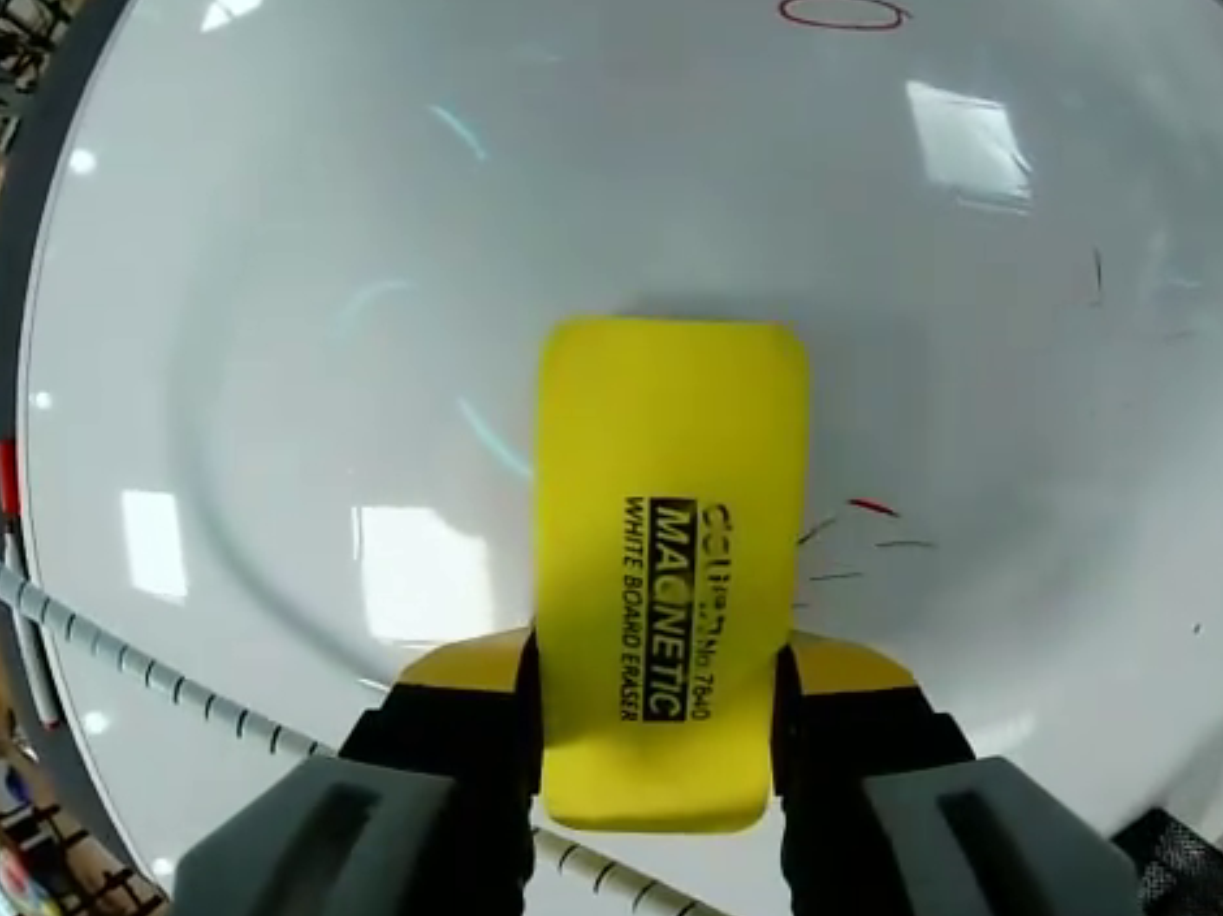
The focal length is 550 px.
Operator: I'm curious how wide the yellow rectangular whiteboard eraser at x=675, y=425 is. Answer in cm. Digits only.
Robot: 4.3
